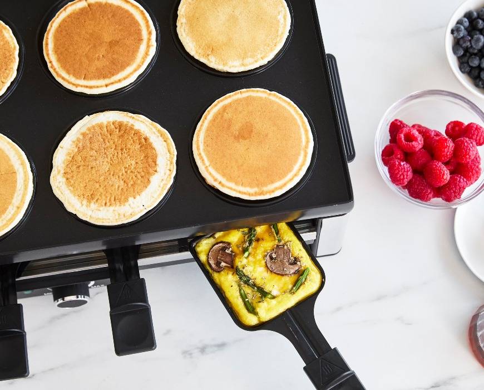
### Tell me the distance from the camera to the black handle at (129, 303). I need it in metres. Roughly is fine. Answer in JSON.
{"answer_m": 0.64}

### How far is the asparagus spear at (252, 283) located from the pancake at (113, 167) in metres? Roughly is fine. Answer in JSON.
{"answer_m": 0.15}

### From this vantage point, how far off is the sliced mushroom at (282, 261) in metres? Roughly is fine. Answer in JSON.
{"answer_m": 0.67}

### The pancake at (113, 167) is it farther from camera than the surface at (346, 292)? Answer in JSON.
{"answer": false}

